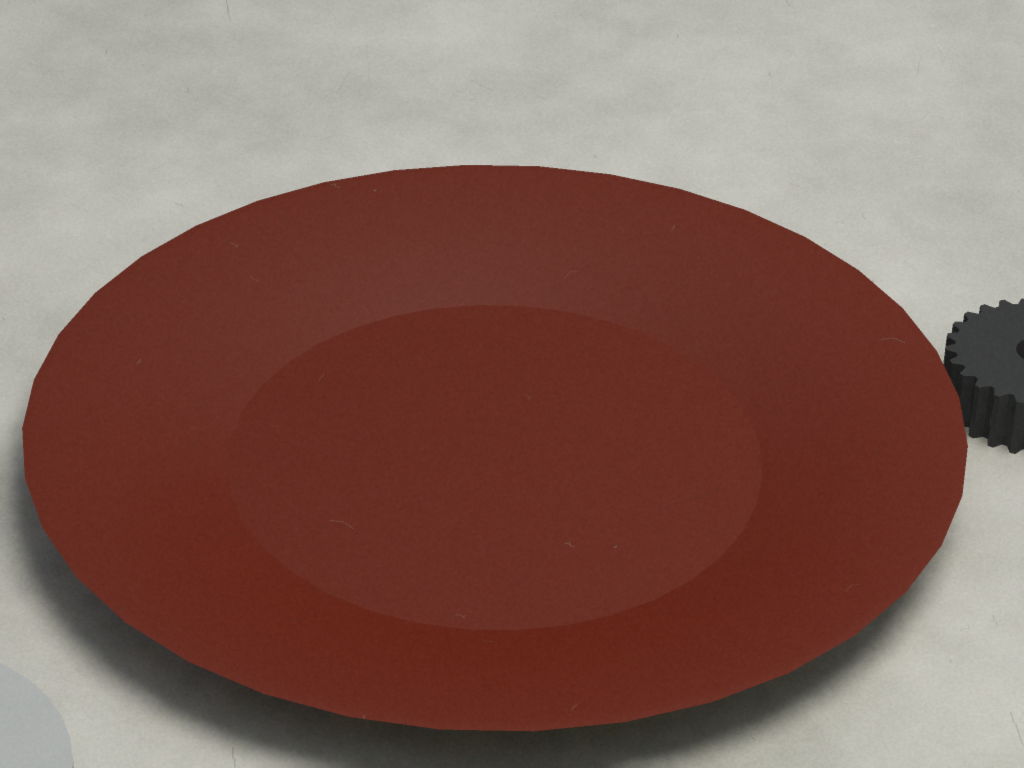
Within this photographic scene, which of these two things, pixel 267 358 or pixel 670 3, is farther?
pixel 670 3

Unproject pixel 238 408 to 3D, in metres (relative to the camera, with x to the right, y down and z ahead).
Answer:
(-0.072, 0.006, 0.792)

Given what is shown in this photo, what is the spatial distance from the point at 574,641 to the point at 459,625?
0.095 ft

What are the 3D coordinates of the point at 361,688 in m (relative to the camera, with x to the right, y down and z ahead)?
(-0.034, 0.069, 0.687)

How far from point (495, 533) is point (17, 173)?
0.734 ft

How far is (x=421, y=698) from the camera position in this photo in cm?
68.5

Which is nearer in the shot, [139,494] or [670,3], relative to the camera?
[139,494]

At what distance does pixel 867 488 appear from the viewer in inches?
29.73

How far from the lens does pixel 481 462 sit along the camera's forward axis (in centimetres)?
77.5

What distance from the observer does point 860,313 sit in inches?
31.94

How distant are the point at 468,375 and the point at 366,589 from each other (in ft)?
0.304

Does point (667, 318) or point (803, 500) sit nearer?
point (803, 500)

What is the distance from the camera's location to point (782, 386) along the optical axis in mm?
798

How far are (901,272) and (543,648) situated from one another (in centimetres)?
20.2

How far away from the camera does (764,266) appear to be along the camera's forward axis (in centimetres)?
83.2

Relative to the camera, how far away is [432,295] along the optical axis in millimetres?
834

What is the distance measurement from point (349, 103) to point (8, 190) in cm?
11.1

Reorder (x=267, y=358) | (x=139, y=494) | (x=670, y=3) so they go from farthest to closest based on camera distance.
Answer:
(x=670, y=3) → (x=267, y=358) → (x=139, y=494)

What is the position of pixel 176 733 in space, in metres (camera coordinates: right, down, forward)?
(-0.078, 0.081, 0.697)

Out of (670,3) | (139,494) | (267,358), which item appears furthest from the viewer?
(670,3)

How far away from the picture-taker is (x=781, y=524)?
2.466 ft

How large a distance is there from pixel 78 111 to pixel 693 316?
8.55 inches

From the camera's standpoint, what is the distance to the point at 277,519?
0.755 meters
